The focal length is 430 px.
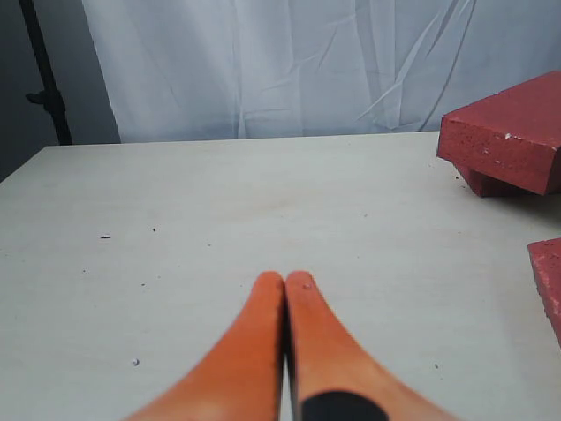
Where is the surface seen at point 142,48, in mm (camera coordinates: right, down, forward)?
(-215, -254, 672)

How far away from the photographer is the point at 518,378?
0.310m

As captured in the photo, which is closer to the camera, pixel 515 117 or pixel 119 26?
pixel 515 117

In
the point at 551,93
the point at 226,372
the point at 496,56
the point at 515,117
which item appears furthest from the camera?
the point at 496,56

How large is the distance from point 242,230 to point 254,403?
0.417 metres

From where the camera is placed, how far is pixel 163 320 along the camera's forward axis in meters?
0.374

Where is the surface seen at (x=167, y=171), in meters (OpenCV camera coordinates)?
(-0.160, -0.055, 0.613)

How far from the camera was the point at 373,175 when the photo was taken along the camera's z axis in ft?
1.873

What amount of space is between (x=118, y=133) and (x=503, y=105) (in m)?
0.593

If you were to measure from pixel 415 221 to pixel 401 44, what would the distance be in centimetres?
31.7

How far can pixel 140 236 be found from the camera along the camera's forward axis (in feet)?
1.581

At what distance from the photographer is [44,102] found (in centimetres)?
71.8

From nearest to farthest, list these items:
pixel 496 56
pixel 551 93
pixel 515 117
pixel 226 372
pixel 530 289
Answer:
pixel 226 372 → pixel 530 289 → pixel 515 117 → pixel 551 93 → pixel 496 56

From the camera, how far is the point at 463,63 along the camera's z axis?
25.99 inches

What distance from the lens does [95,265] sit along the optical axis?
44.3 centimetres

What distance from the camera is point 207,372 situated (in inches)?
2.88

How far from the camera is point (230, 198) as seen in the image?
1.774 feet

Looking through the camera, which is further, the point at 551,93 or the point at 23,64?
the point at 23,64

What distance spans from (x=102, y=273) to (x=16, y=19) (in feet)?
1.667

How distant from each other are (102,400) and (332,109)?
53.5 centimetres

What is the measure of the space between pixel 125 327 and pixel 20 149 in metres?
0.596

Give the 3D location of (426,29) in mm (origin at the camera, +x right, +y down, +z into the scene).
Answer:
(215, -268, 636)
